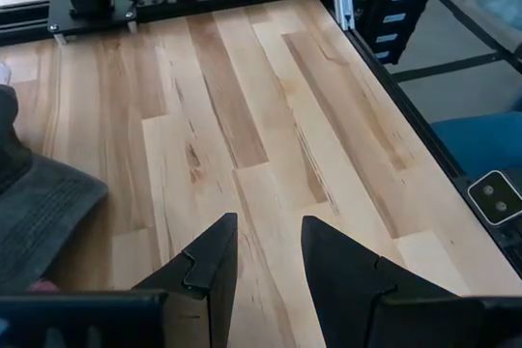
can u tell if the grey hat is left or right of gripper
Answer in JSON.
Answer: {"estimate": "left"}
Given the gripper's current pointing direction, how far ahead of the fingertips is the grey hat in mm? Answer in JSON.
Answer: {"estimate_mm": 143}
